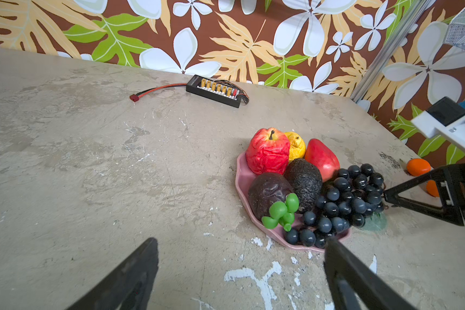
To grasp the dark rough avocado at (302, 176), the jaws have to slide right.
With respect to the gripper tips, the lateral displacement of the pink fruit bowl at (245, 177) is 0.3 in to the right.
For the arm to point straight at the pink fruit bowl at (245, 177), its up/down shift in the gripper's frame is 3.4 in down.
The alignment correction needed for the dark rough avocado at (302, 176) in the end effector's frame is 3.4 in to the right and 2.5 in down.
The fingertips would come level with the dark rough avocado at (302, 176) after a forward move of 5.9 in.
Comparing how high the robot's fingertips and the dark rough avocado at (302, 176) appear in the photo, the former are lower.
